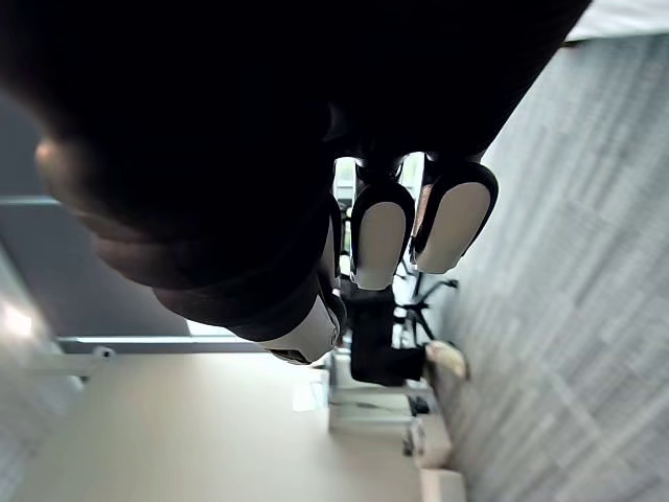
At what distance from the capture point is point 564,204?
3.093 feet

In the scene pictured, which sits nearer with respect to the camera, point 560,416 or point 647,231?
point 647,231

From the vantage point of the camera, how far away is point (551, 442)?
39.51 inches

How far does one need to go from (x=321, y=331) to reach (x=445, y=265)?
0.06 m

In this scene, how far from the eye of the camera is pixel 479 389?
1420 millimetres

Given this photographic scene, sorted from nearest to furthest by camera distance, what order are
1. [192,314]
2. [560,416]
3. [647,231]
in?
[192,314] → [647,231] → [560,416]

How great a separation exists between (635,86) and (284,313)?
3.484 feet

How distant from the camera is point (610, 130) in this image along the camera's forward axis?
792 millimetres

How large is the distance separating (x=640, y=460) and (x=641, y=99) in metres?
0.84

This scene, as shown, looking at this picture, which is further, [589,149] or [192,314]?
[589,149]

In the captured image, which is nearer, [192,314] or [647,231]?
[192,314]

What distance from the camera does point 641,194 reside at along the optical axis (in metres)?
0.72

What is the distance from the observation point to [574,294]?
35.98 inches

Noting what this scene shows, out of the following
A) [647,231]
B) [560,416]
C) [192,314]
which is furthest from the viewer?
[560,416]

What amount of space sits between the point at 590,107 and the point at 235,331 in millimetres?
1146

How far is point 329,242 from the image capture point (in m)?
0.09

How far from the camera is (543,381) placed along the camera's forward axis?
1.04m

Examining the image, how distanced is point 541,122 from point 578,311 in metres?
0.60

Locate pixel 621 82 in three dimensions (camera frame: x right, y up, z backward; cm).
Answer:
(71.6, 44.3, -75.6)

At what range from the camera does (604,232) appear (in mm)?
821

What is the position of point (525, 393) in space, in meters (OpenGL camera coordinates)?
(0.702, -0.458, -1.123)

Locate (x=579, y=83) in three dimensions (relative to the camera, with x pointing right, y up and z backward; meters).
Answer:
(0.704, 0.505, -0.876)

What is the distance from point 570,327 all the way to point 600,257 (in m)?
0.23
